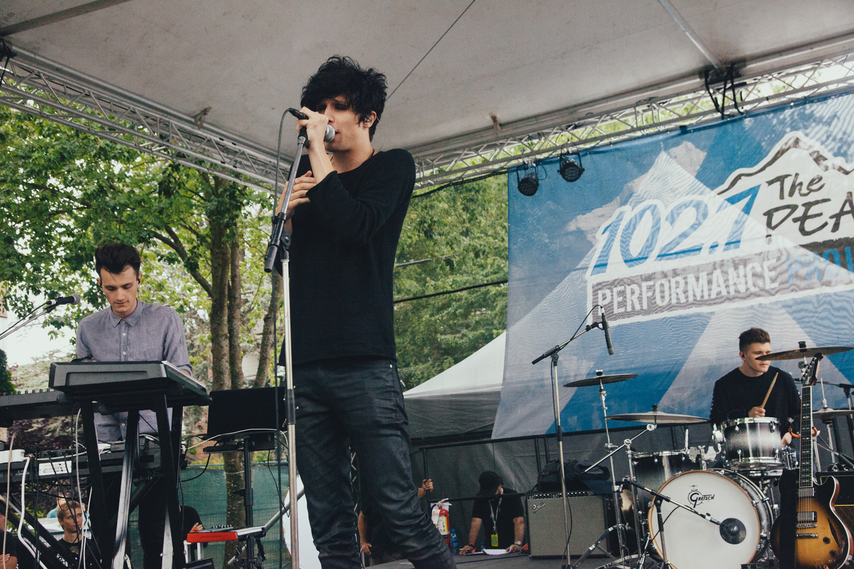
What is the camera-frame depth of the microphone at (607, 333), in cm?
435.5
